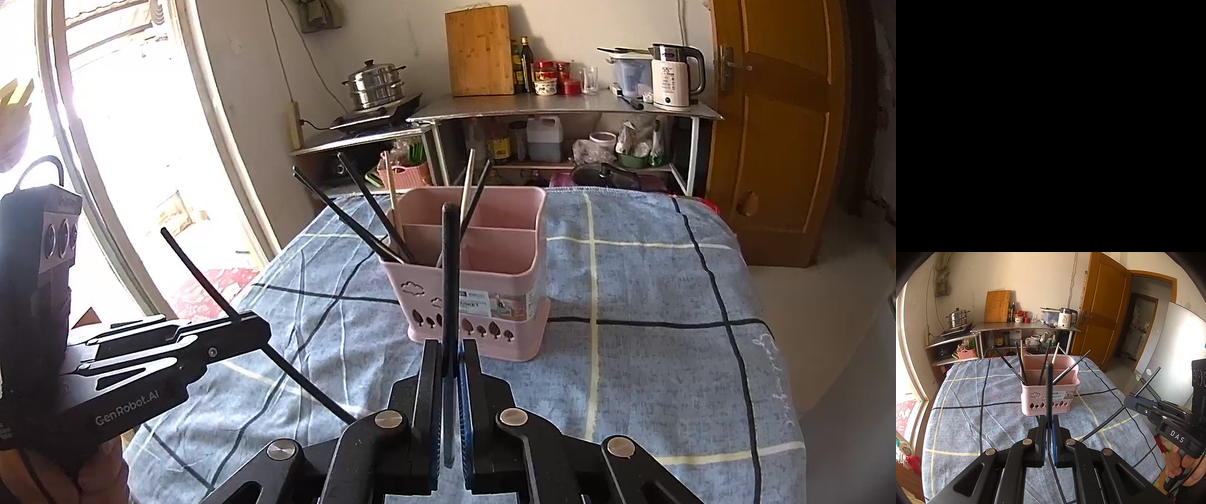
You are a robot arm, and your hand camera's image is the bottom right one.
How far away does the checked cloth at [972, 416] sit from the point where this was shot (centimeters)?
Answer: 29.0 cm or so.
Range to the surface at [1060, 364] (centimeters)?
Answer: Looks like 35.1 cm.
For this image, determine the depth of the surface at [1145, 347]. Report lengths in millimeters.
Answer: 1987 mm from the camera.
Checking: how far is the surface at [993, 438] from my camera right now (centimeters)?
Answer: Maybe 25.6 cm.
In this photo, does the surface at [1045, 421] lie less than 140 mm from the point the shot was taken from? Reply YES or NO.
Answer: YES
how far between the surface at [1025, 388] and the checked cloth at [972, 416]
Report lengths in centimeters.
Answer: Around 18.7 cm.
